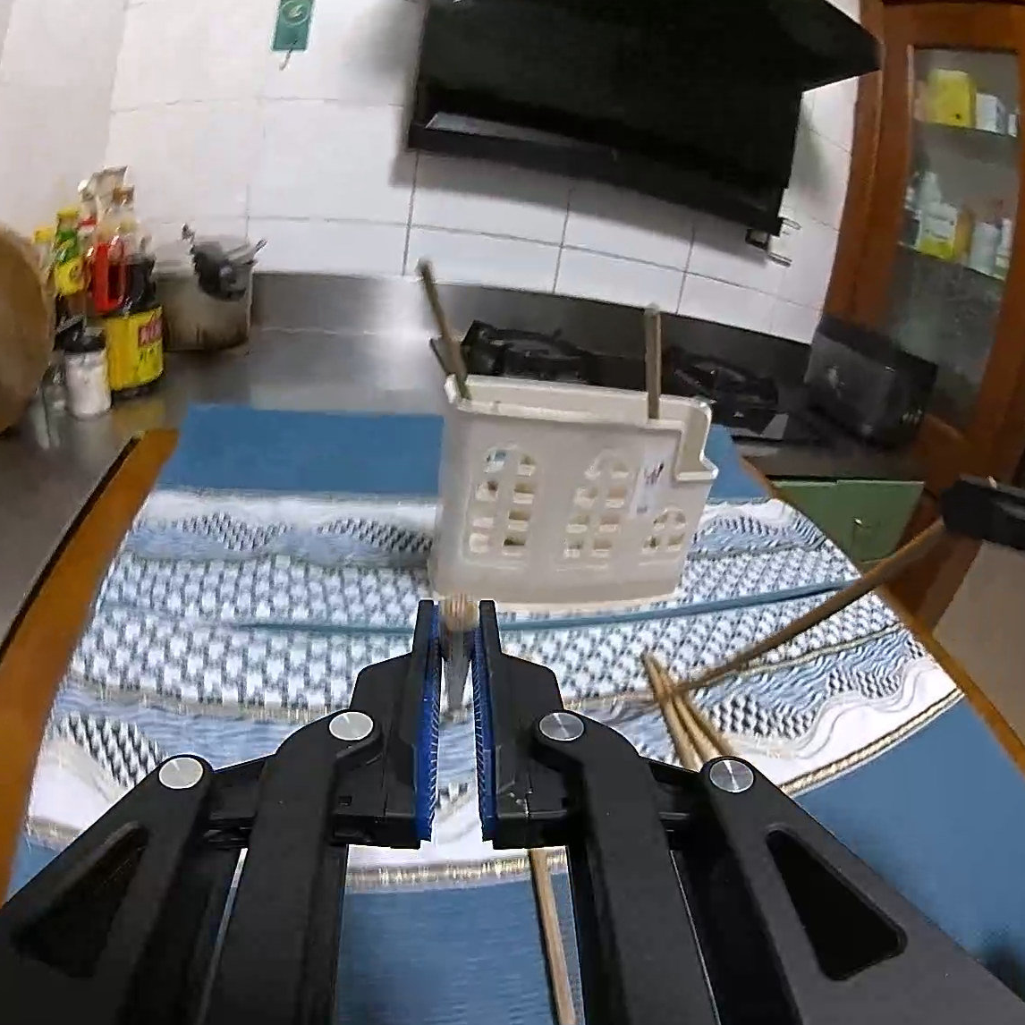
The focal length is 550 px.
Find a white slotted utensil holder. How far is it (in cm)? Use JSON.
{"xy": [570, 500], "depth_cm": 34.0}
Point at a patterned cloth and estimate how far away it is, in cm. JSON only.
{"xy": [239, 616], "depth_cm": 33.0}
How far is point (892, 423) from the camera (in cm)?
92.5
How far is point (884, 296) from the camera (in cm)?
110.4
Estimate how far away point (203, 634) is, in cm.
30.8
